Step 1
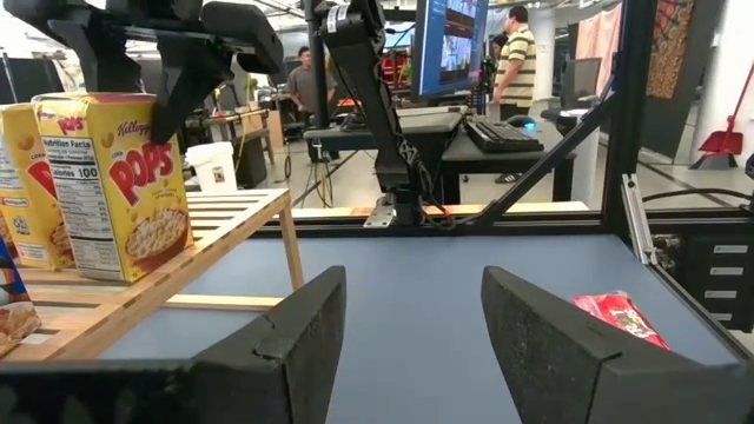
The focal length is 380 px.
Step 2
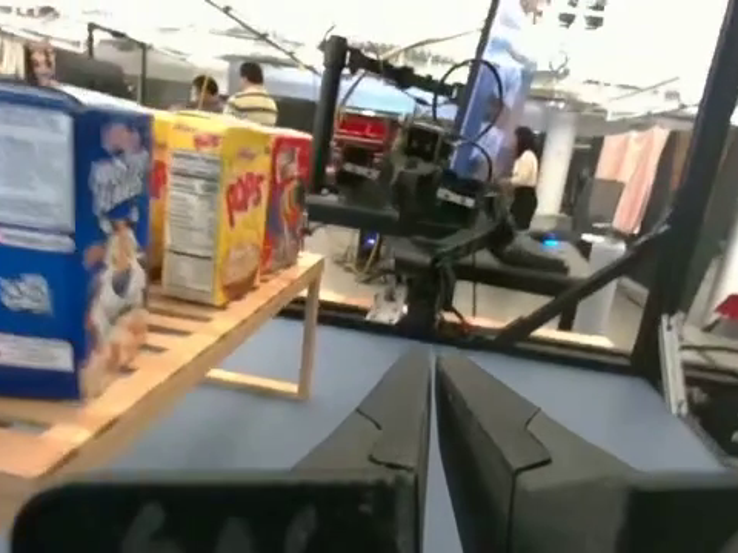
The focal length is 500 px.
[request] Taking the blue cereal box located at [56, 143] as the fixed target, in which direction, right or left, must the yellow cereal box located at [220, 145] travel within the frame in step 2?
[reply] Left.
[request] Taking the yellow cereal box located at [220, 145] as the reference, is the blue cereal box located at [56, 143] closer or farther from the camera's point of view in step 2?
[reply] Closer.
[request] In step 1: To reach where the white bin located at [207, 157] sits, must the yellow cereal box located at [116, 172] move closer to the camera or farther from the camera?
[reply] Farther.
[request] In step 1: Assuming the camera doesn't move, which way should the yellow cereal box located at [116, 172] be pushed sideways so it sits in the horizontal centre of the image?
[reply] Right.
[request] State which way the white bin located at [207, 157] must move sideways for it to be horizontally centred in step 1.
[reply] Right.
